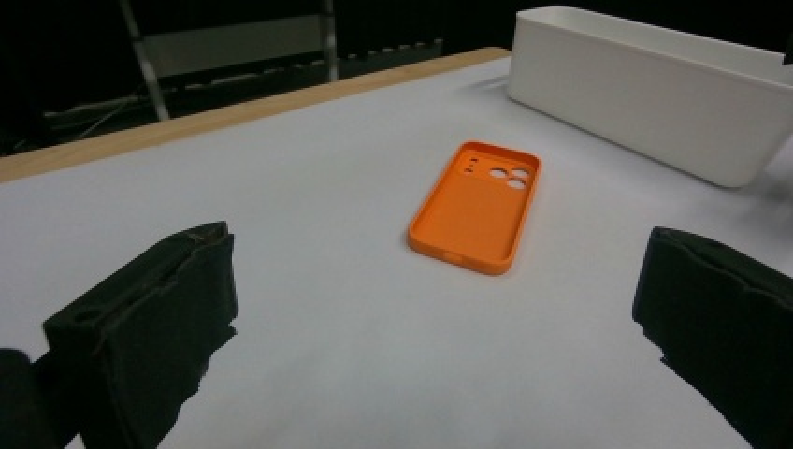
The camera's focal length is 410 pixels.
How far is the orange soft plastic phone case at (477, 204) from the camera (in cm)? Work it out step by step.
Real size: about 7.5 cm
Endpoints: (433, 190), (524, 219)
Size in pixels = sqrt((524 - 433)^2 + (219 - 190)^2) = 96 px
Distance = focal length * real size / size in pixels = 410 * 7.5 / 96 = 32.0 cm
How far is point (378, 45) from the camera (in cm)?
250.0
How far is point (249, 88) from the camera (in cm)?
204.5
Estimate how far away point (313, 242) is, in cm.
28.6
